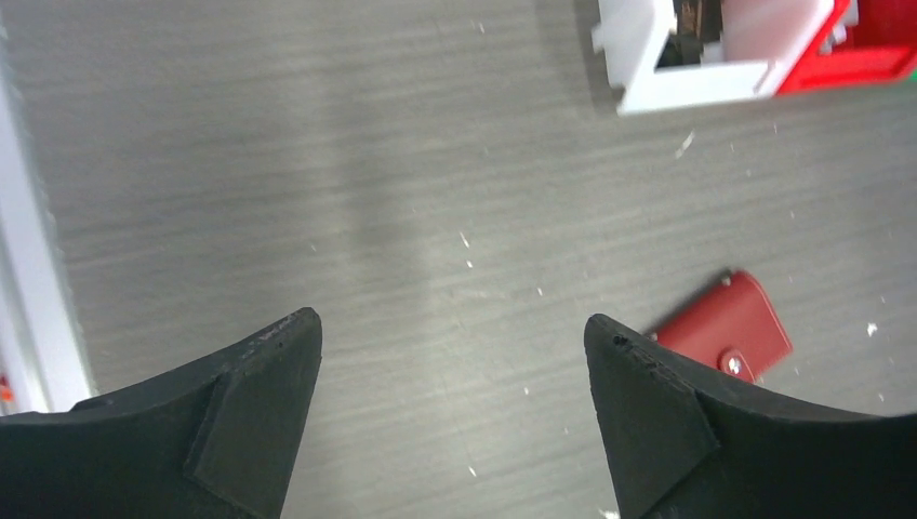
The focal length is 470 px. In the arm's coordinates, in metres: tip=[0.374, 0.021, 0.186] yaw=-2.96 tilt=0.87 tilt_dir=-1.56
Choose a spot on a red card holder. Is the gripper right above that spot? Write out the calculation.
Red card holder: pixel (727, 334)
Spot straight below the gripper: (404, 284)
Error right in the picture: about 0.239 m
Error up in the picture: about -0.040 m
Picture right, in the arm's axes = (cos(yaw), sin(yaw)) = (cos(-2.96), sin(-2.96)) = (-0.984, -0.181)
Picture up, in the arm's axes = (-sin(yaw), cos(yaw)) = (0.181, -0.984)
Move = error right * picture right + error up * picture up = 0.239 * (-0.984, -0.181) + (-0.040) * (0.181, -0.984) = (-0.242, -0.004) m
Goal = tip + move = (0.374, 0.021) + (-0.242, -0.004) = (0.132, 0.017) m
Distance to move = sqrt((-0.242)^2 + (-0.004)^2) = 0.242 m
Lined up (within 0.02 m)? 0.242 >= 0.02, so no
